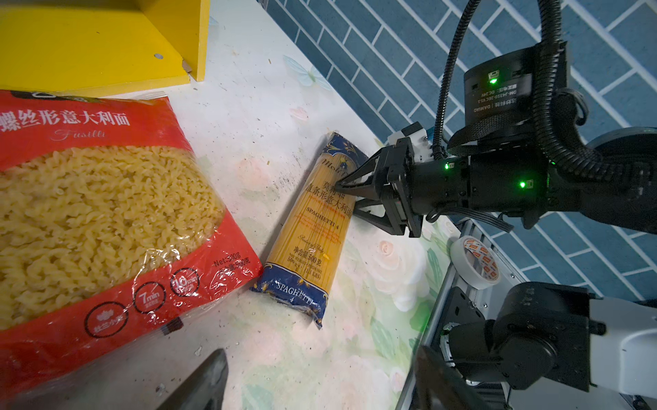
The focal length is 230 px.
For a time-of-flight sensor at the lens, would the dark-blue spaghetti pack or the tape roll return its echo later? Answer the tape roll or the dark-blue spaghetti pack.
the tape roll

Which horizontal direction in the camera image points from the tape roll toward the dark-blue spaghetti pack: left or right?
left

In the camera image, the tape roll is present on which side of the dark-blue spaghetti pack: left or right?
right

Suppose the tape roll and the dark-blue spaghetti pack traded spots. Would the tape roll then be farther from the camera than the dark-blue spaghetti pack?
no

